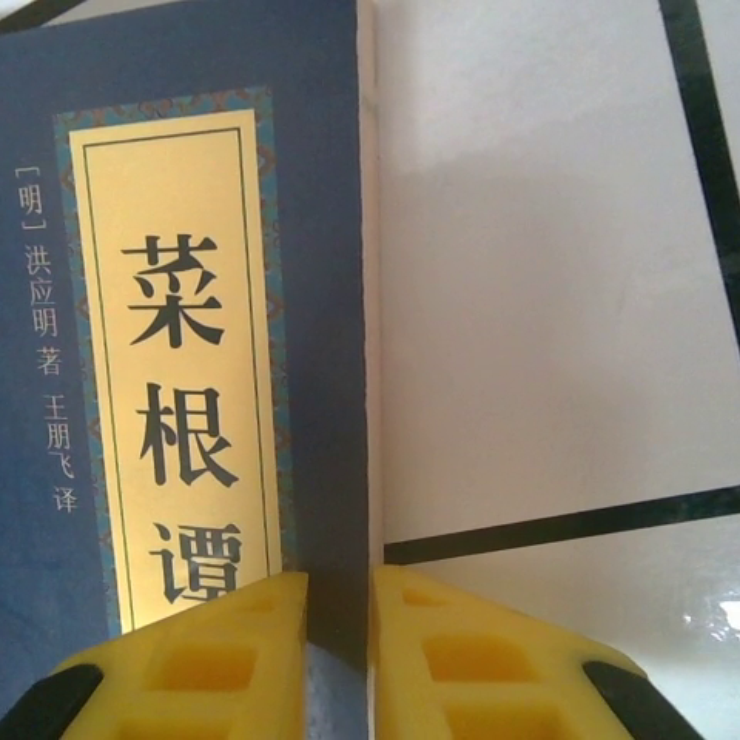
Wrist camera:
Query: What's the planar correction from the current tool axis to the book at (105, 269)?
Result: It's 3.6 centimetres left and 4.6 centimetres up in the gripper's frame.
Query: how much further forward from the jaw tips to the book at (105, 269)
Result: Roughly 2.2 centimetres.
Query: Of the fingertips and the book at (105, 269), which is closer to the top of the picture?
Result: The book at (105, 269) is nearer the top of the picture than the fingertips.
